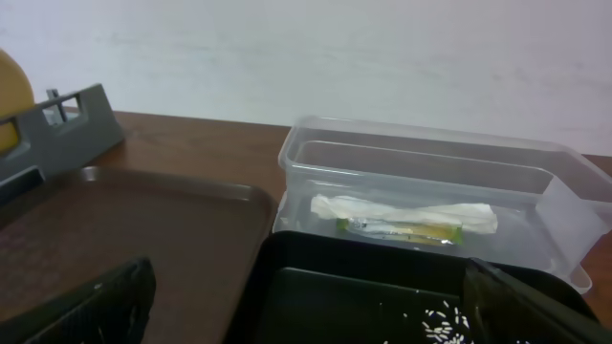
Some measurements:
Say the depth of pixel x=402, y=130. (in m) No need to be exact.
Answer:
Roughly 0.38 m.
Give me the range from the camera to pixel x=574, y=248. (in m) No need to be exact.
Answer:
Looks like 0.31 m.
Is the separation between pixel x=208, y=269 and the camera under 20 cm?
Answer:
No.
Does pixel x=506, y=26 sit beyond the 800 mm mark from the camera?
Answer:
No.
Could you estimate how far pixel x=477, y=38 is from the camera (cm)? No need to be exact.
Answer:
Depth: 51 cm.
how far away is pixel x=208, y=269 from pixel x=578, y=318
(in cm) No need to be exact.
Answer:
29 cm
